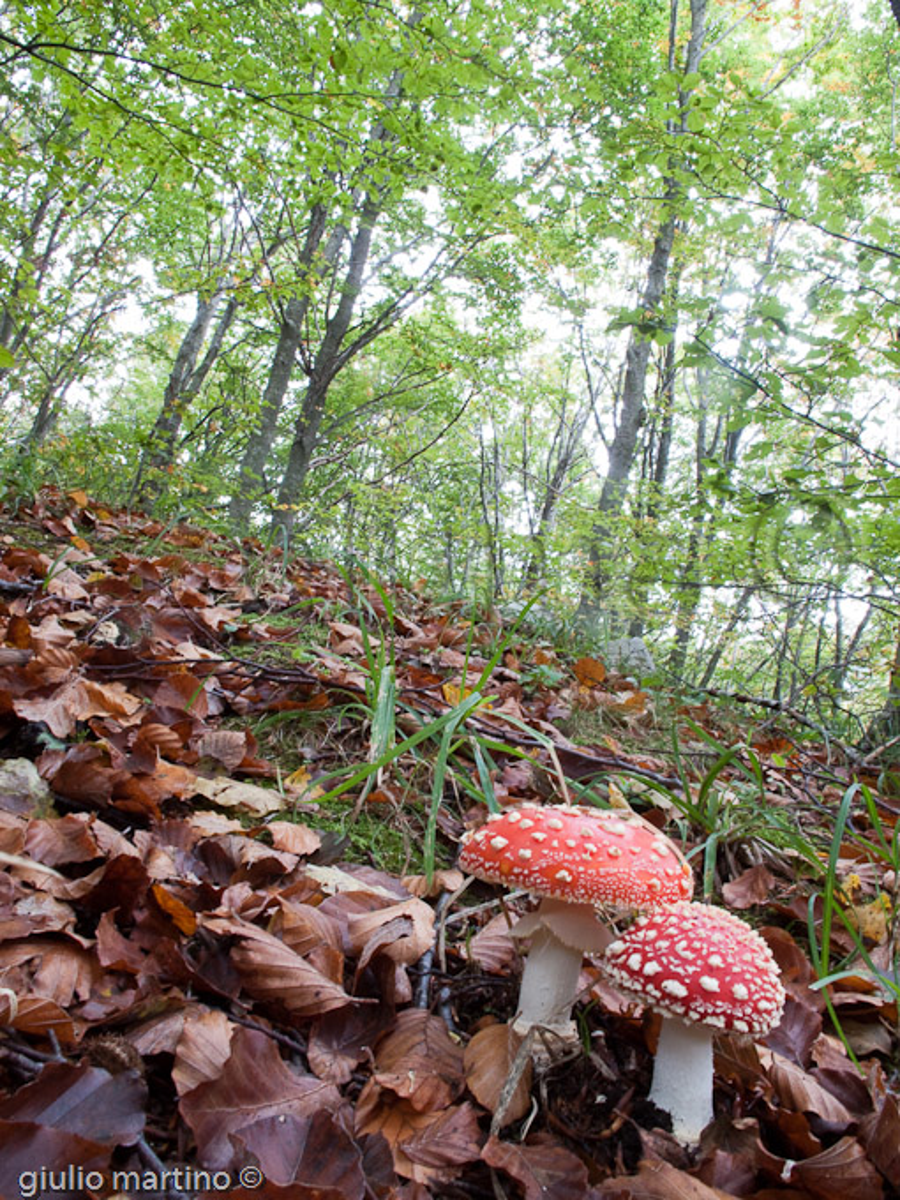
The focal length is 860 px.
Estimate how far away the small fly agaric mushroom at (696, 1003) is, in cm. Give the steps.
Opposite edges: (637, 918), (709, 1125)
Physical size: about 10.2 cm
Apparent size = sqrt((709 - 637)^2 + (1125 - 918)^2) = 219 px
Distance from the camera = focal length * physical size / apparent size = 860 * 10.2 / 219 = 40.1 cm
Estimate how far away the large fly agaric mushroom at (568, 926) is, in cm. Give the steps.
Opposite edges: (574, 805), (574, 1040)
Physical size: about 11.5 cm
Apparent size = 1040 - 805 = 235 px
Distance from the camera = focal length * physical size / apparent size = 860 * 11.5 / 235 = 42.1 cm
